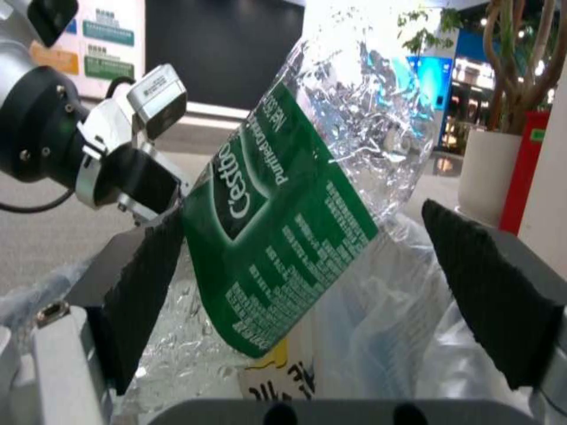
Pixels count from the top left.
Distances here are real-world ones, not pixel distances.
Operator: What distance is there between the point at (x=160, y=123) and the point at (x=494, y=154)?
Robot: 1.87 metres.
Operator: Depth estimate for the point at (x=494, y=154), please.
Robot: 1.58 metres.
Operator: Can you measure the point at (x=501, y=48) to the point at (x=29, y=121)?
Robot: 2.08 metres.
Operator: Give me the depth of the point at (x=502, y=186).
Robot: 1.58 metres.
